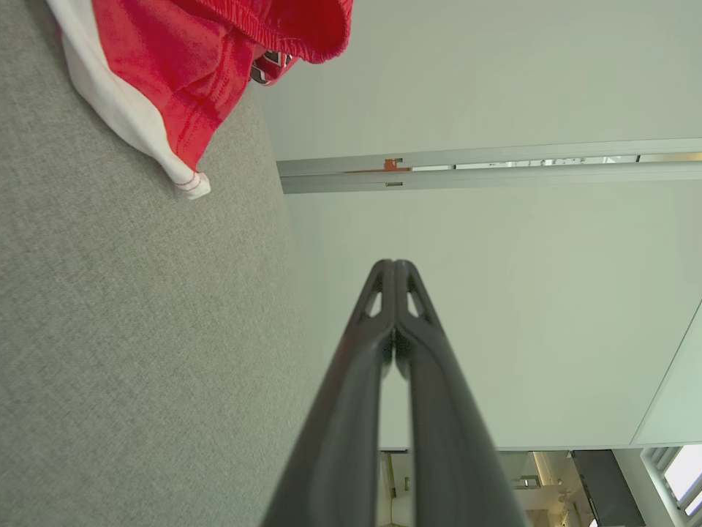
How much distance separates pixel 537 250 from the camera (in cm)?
76.8

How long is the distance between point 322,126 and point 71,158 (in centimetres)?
57.0

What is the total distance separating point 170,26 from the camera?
0.570 ft

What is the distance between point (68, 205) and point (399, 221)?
0.65 m

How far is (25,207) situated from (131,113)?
6.1 centimetres

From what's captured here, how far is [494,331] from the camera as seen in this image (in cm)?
90.3

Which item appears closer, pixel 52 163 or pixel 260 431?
pixel 52 163

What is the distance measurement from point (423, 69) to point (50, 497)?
67.8 cm

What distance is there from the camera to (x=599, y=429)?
0.99m

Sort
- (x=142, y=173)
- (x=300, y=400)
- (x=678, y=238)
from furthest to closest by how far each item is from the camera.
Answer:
(x=678, y=238) → (x=300, y=400) → (x=142, y=173)

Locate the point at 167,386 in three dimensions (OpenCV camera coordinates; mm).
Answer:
(-107, 72, 220)

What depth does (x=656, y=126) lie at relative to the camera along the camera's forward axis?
579 mm

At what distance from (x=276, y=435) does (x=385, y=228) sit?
1.665 ft

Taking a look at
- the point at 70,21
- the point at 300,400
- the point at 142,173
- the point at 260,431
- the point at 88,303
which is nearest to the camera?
the point at 70,21

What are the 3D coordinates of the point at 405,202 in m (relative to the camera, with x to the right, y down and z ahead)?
(0.116, -0.131, 0.742)

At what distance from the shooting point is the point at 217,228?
271 mm

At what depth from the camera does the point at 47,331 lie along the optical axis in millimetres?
154

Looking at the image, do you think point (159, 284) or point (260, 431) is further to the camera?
point (260, 431)

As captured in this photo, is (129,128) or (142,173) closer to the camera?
(129,128)

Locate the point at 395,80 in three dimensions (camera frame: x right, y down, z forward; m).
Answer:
(0.080, -0.328, 0.621)

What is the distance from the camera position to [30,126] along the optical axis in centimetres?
14.6

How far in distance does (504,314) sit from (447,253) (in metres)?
0.24

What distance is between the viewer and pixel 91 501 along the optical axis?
17.3 centimetres
